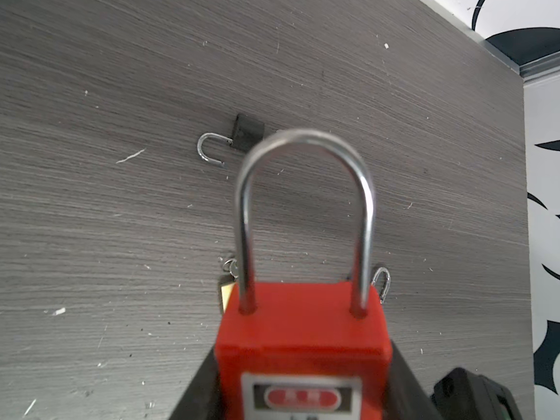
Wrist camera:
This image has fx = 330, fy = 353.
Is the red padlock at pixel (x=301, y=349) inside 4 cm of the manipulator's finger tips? yes
